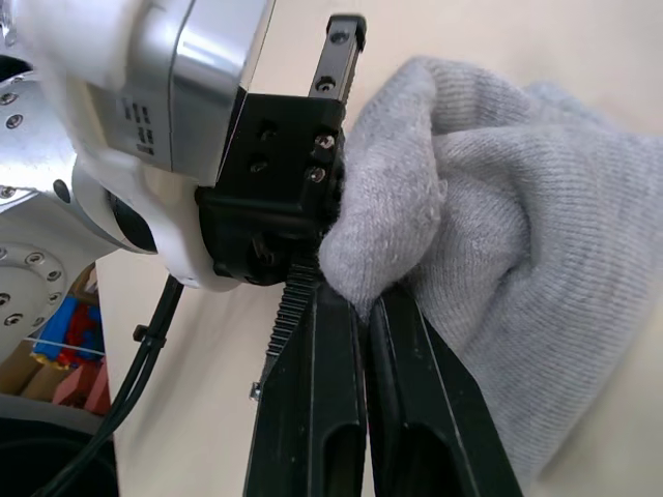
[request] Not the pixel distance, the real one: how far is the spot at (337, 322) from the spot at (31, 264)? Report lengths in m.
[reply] about 0.135 meters
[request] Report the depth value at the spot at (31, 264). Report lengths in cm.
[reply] about 14.6 centimeters
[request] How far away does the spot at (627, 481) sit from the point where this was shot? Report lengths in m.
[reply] about 0.087 meters
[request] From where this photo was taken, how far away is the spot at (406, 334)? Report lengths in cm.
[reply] about 6.8 centimeters
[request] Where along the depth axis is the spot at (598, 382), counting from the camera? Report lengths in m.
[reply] about 0.083 meters
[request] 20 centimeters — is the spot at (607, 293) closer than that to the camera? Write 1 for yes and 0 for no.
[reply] 1
